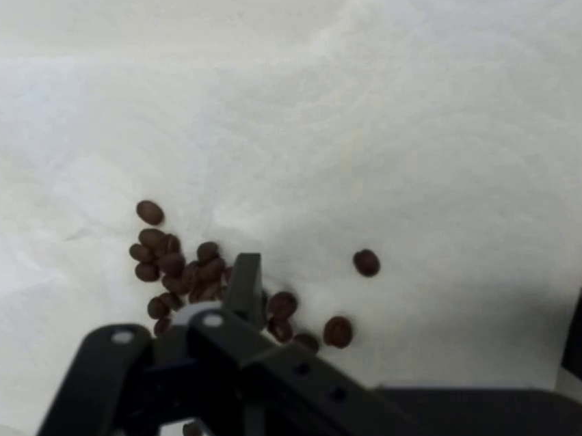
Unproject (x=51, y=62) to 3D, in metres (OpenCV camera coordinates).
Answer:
(-0.080, -0.052, 0.171)

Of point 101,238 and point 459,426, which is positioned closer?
point 459,426

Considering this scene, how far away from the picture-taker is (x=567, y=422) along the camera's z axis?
0.084 meters

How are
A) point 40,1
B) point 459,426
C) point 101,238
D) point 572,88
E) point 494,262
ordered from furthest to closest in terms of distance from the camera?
1. point 101,238
2. point 40,1
3. point 494,262
4. point 572,88
5. point 459,426

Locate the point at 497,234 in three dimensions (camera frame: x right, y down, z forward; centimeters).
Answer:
(5.8, 0.5, 14.0)

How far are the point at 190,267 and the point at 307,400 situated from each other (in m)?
0.104

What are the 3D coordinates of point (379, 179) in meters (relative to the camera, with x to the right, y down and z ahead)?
(0.026, -0.011, 0.145)

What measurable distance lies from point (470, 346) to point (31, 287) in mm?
175

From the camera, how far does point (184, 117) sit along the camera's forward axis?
0.159 meters

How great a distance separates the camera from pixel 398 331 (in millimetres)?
160

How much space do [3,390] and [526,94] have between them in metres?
0.261

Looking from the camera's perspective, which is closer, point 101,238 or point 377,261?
point 377,261

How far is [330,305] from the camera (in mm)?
166

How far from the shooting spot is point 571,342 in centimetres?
13.4

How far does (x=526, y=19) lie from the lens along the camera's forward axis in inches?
4.71

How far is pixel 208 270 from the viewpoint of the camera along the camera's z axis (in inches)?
6.89

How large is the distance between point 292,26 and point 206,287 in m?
0.093

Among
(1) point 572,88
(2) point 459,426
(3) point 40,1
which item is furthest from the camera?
(3) point 40,1

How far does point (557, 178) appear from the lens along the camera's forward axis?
0.129 m

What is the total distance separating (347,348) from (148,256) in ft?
0.255

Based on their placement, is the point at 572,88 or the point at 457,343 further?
the point at 457,343

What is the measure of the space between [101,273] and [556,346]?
160 mm

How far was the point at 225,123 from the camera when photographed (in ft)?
0.509
